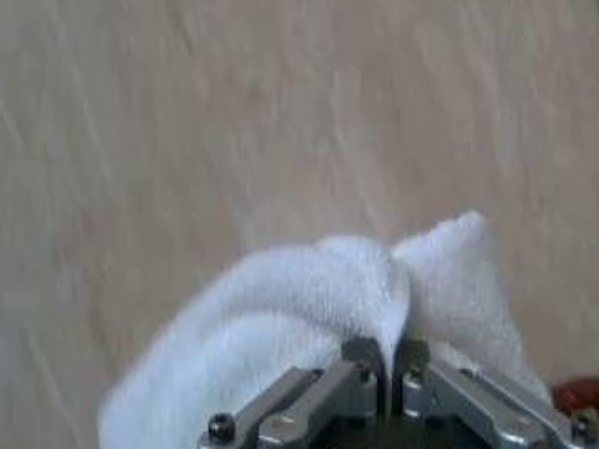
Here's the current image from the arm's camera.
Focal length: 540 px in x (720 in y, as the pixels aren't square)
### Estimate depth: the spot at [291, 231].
Roughly 33.2 cm.

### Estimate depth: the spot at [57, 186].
Roughly 33.5 cm.

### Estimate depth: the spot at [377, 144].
Roughly 32.2 cm.

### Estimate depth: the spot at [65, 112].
Roughly 32.9 cm.

